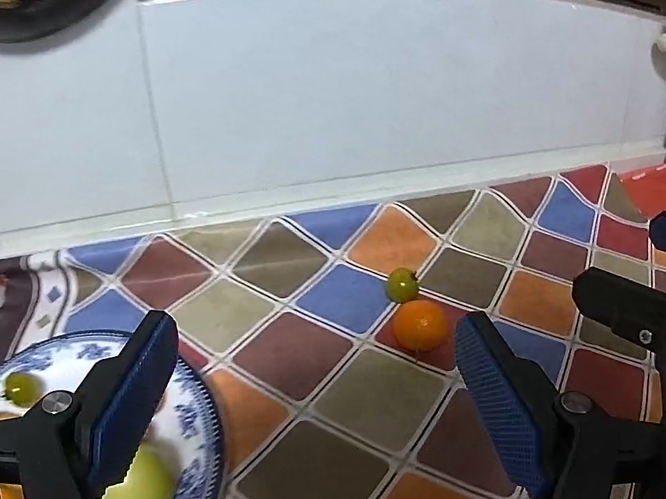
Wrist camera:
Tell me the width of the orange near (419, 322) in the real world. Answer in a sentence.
To fit around the orange near (419, 322), the fingers should spread 37 millimeters.
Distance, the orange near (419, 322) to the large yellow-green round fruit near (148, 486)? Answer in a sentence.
The vector from the orange near (419, 322) to the large yellow-green round fruit near (148, 486) has a length of 199 millimeters.
